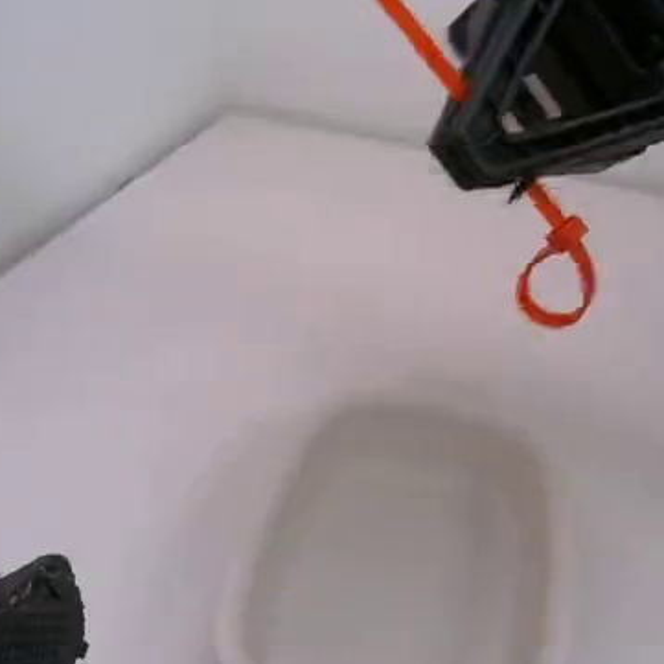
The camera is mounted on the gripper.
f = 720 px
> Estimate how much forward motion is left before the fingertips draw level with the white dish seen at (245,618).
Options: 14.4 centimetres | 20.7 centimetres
14.4 centimetres
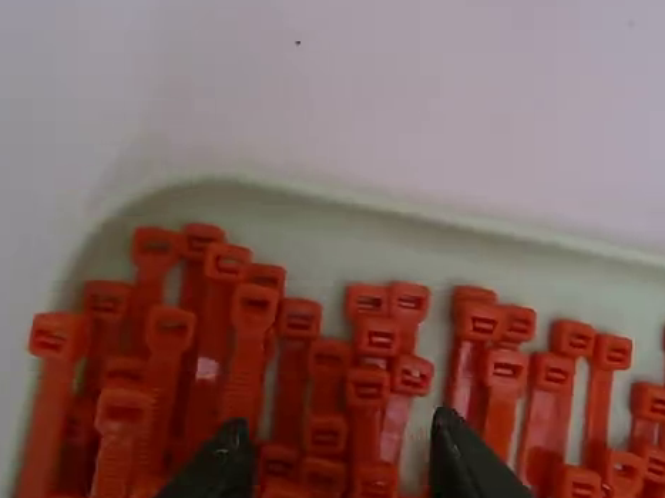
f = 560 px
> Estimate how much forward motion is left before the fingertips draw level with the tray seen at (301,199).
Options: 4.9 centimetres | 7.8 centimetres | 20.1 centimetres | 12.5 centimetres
4.9 centimetres
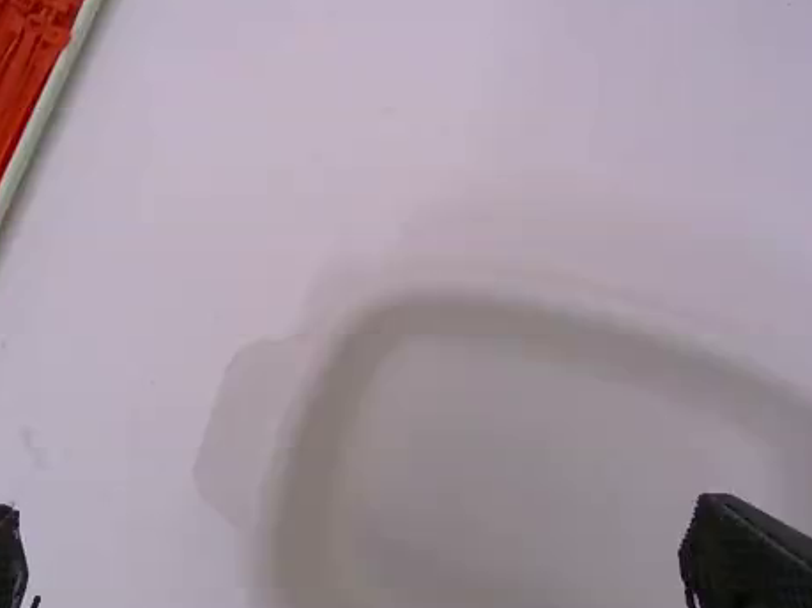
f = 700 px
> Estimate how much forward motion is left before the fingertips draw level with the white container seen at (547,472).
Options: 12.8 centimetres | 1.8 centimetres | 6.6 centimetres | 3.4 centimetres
12.8 centimetres
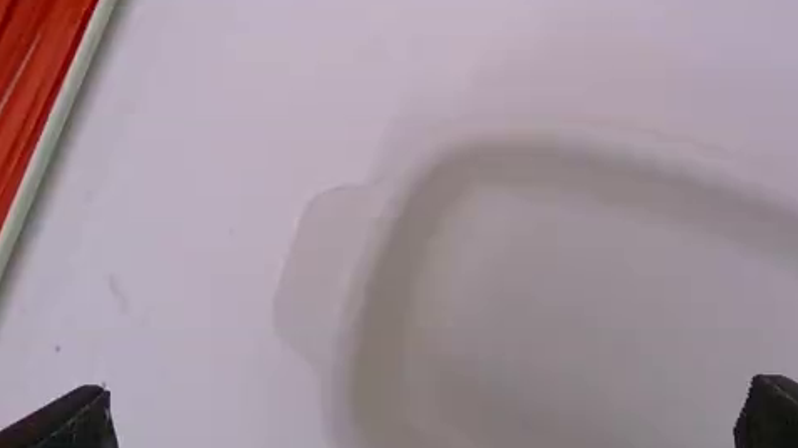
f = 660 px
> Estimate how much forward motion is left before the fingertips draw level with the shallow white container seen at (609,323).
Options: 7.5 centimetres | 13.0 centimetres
13.0 centimetres
